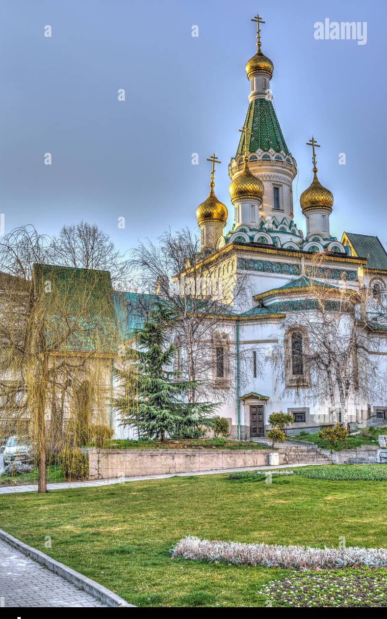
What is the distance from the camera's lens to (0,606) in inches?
239

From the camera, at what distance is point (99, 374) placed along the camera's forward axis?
1512 cm

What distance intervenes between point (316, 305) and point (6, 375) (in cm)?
1810

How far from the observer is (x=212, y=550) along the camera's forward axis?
7.71 m

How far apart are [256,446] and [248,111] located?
83.5 ft

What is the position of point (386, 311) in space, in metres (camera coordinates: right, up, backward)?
(12.34, -0.14, -38.27)

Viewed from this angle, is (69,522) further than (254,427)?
No

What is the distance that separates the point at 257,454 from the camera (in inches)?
867

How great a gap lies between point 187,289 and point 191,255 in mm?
1730

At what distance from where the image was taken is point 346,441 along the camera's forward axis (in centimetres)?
2352

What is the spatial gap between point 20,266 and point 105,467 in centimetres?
771

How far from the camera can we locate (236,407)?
3030 cm

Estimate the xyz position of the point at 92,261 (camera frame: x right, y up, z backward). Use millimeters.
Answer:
(-3602, 1714, -21468)

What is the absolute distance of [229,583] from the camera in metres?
6.38

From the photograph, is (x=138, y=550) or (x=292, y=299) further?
(x=292, y=299)

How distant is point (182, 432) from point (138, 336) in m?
4.01

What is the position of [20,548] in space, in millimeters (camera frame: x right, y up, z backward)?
(-2618, -3601, -9062)

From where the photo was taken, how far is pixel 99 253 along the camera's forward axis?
2474cm

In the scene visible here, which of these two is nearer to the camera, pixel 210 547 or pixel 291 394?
pixel 210 547

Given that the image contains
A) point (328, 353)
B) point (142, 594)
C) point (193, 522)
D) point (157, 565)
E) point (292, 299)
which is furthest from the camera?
point (292, 299)

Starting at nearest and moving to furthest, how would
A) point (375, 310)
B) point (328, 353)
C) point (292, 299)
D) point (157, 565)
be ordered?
point (157, 565) → point (328, 353) → point (292, 299) → point (375, 310)

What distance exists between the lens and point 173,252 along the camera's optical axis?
2602 centimetres
